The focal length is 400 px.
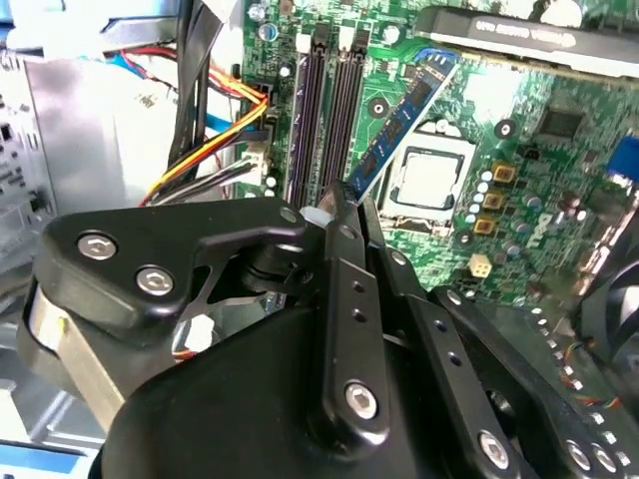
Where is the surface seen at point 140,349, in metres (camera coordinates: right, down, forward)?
(-0.034, 0.022, 0.074)

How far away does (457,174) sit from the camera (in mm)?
240

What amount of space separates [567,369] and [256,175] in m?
0.233

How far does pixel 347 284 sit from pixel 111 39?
0.120m

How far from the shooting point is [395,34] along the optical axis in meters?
0.208

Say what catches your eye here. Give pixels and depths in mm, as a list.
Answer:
- ram [402, 123]: 150 mm
- processor socket [429, 182]: 242 mm

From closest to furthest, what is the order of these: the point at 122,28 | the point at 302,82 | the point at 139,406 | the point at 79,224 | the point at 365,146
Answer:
the point at 139,406
the point at 79,224
the point at 122,28
the point at 302,82
the point at 365,146

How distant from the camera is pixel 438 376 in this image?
80 millimetres

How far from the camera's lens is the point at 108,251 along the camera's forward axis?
7.7 centimetres

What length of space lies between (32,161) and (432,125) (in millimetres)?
271

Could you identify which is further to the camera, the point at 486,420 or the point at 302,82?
the point at 302,82

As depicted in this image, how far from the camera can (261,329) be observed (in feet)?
0.267

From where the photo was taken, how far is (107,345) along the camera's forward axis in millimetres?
72

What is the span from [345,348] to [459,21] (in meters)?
0.130

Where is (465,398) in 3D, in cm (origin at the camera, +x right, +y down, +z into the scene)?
(2.8, 3.1, 7.6)

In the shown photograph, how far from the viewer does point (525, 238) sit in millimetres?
264

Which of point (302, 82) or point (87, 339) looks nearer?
point (87, 339)

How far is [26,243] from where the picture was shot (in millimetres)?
276
